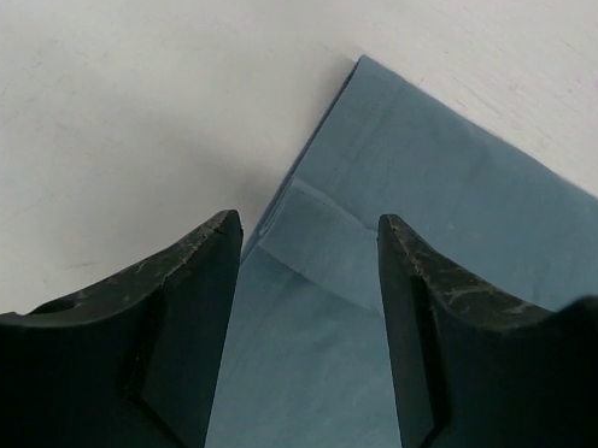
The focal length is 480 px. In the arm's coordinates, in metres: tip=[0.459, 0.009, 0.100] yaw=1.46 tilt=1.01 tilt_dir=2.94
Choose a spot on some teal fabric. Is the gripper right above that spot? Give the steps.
Teal fabric: pixel (304, 388)
Spot straight below the gripper: (290, 224)
Offset right in the image ~ 0.008 m
Offset up in the image ~ -0.078 m
Image right, in the arm's axes = (cos(yaw), sin(yaw)) = (cos(1.46), sin(1.46)) = (0.111, 0.994)
Image up, in the arm's axes = (-sin(yaw), cos(yaw)) = (-0.994, 0.111)
Move = offset right * image right + offset up * image up = 0.008 * (0.111, 0.994) + (-0.078) * (-0.994, 0.111) = (0.078, -0.001) m
New position = tip + move = (0.459, 0.009) + (0.078, -0.001) = (0.537, 0.008) m
Length of the move = sqrt(0.078**2 + (-0.001)**2) = 0.078 m
Lined up (within 0.02 m)? 0.078 >= 0.02, so no
